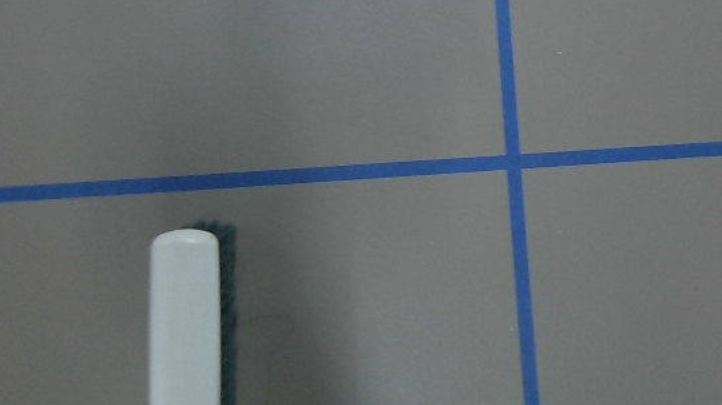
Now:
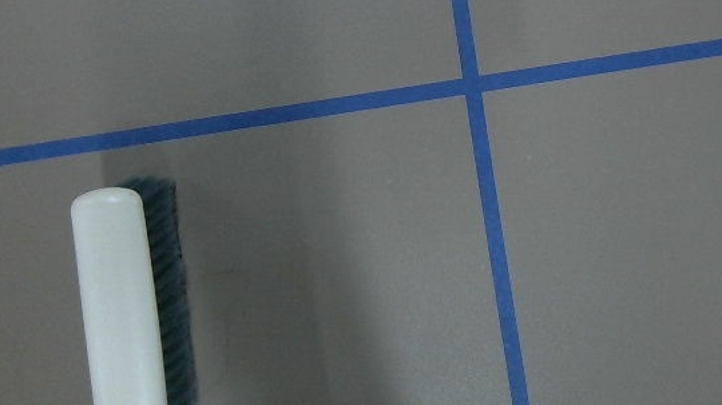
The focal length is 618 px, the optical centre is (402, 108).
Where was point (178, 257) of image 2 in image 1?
[233, 298]
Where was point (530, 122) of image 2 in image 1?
[562, 200]
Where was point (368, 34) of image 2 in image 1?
[424, 108]
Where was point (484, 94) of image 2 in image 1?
[524, 170]
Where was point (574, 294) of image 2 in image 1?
[591, 361]
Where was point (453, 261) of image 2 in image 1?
[485, 321]
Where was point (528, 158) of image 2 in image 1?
[558, 232]
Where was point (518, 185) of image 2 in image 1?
[547, 256]
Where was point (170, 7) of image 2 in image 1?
[249, 67]
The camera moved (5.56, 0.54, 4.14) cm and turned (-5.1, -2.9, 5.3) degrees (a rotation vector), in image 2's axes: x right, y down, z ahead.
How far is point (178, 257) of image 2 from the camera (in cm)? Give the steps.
Match in image 1: (233, 298)
Lens distortion: small
With the camera's turn undone = (233, 298) rotated by (5.1, 2.9, -5.3) degrees = (285, 250)
Parallax in x = 285 - 178 = 107 px
Pixels from centre = 285 - 402 = -117 px
Depth = (focal length × move right - pixels from centre × move ahead) / parallax = (618 × 5.56 - (-117) × 4.14) / 107 = (3436.08 - (-484.38)) / 107 = 3920.46 / 107 = 36.6 cm
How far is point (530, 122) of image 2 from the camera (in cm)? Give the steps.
Match in image 1: (562, 200)
Lens distortion: small
With the camera's turn undone = (562, 200) rotated by (5.1, 2.9, -5.3) degrees = (600, 129)
Parallax in x = 600 - 530 = 70 px
Pixels from centre = 600 - 402 = 198 px
Depth = (focal length × move right - pixels from centre × move ahead) / parallax = (618 × 5.56 - 198 × 4.14) / 70 = (3436.08 - 819.72) / 70 = 2616.36 / 70 = 37.4 cm
